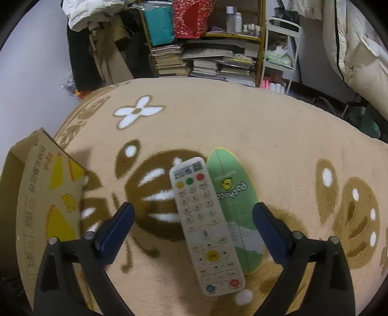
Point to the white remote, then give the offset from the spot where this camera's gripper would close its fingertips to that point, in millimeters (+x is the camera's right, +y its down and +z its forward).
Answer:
(205,223), offset (10, 23, 4)

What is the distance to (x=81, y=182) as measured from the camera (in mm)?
182

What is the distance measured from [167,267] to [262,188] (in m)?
0.140

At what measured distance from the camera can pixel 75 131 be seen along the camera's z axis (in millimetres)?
269

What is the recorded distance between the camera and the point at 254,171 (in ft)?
0.574

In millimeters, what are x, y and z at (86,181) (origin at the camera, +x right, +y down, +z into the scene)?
(-166, 31, 187)

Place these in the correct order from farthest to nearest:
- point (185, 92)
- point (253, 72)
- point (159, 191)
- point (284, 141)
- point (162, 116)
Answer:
1. point (253, 72)
2. point (185, 92)
3. point (162, 116)
4. point (284, 141)
5. point (159, 191)

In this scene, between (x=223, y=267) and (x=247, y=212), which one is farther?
(x=247, y=212)

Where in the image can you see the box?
(36,194)

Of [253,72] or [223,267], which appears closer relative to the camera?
[223,267]

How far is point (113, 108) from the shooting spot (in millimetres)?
282

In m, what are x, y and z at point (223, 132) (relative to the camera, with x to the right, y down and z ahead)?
(0.043, -0.041, 0.210)

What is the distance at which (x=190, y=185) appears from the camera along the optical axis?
0.155m

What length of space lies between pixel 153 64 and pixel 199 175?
0.999 metres

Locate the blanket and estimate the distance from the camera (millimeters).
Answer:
(267, 136), 202 millimeters

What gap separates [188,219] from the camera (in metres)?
0.141

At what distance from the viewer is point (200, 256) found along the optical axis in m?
0.121

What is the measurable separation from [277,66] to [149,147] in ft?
2.800

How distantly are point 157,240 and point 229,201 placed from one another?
0.295ft

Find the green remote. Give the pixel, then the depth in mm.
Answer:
[232,194], 151 mm

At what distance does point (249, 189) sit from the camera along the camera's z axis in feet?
0.481
